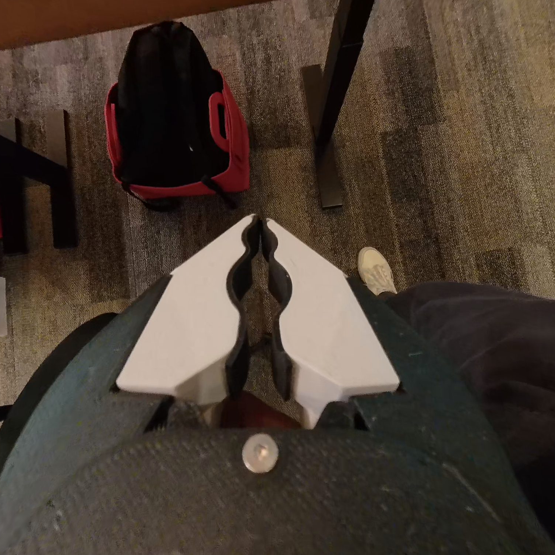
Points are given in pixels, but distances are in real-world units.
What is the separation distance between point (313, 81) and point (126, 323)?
4.154 ft

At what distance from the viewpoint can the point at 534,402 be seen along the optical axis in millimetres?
201

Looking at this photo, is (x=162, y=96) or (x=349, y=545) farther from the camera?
(x=162, y=96)

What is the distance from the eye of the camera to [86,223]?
112.7 centimetres

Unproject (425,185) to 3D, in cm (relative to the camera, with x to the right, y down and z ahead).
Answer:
(54.5, -34.9, 109.3)

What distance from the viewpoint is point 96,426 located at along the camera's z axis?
0.059m

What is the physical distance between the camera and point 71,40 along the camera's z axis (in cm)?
110.9

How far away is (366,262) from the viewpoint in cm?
104.9

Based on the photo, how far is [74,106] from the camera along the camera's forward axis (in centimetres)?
111.6

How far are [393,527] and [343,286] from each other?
58 millimetres

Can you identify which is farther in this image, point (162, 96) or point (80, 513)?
point (162, 96)

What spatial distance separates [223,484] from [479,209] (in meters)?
1.304

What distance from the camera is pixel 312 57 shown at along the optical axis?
43.22 inches

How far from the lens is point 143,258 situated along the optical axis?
3.699 ft

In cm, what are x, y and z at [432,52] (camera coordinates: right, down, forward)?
(59.3, -86.6, 108.1)

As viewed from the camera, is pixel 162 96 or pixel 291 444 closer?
pixel 291 444

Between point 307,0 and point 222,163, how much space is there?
0.814 metres

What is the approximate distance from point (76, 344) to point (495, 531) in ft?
2.396

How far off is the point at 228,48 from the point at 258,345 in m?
1.170

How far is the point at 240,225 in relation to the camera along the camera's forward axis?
122mm

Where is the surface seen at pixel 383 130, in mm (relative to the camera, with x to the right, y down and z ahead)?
(402, -566, 1094)
